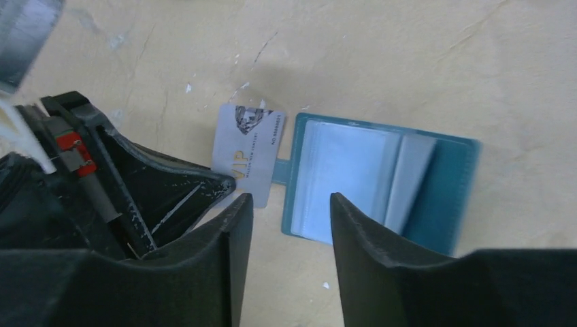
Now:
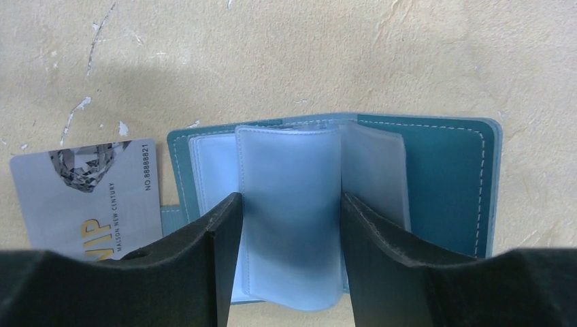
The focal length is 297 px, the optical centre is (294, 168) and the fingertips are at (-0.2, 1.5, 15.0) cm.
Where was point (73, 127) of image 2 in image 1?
[235, 98]
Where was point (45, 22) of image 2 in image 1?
[238, 39]
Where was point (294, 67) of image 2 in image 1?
[376, 80]
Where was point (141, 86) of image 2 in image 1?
[279, 80]
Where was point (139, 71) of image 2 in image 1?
[281, 71]
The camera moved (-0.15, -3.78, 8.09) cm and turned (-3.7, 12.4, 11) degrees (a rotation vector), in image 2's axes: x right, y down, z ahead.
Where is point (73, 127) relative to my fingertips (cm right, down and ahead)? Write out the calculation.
Same point in image 1: (235, 98)
Lens distortion: small
Without the rotation = (235, 98) rotated by (3.7, -12.4, -11) degrees = (147, 92)
Parallax in x = 147 - 73 = 74 px
Pixels from centre = 147 - 294 = -147 px
Depth = (focal length * move right - pixels from centre * move ahead) / parallax = (297 * (-0.15) - (-147) * 8.09) / 74 = (-44.55 - (-1189.23)) / 74 = 1144.68 / 74 = 15.5 cm
Right of the camera ~ -11.7 cm
Down from the camera ~ -2.2 cm
Offset = (right, down, depth) - fingertips = (-11.7, -2.2, 15.5) - (-0.2, 1.5, 15.0) = (-11.5, -3.7, 0.5) cm
Between the fingers? no
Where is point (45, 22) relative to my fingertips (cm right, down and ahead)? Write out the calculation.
Same point in image 1: (238, 39)
Lens distortion: small
Without the rotation = (238, 39) rotated by (3.7, -12.4, -11) degrees = (136, 25)
Parallax in x = 136 - 45 = 91 px
Pixels from centre = 136 - 294 = -158 px
Depth = (focal length * move right - pixels from centre * move ahead) / parallax = (297 * (-0.15) - (-158) * 8.09) / 91 = (-44.55 - (-1278.22)) / 91 = 1233.67 / 91 = 13.6 cm
Right of the camera ~ -11.6 cm
Down from the camera ~ -6.8 cm
Offset = (right, down, depth) - fingertips = (-11.6, -6.8, 13.6) - (-0.2, 1.5, 15.0) = (-11.4, -8.3, -1.4) cm
Between the fingers? no
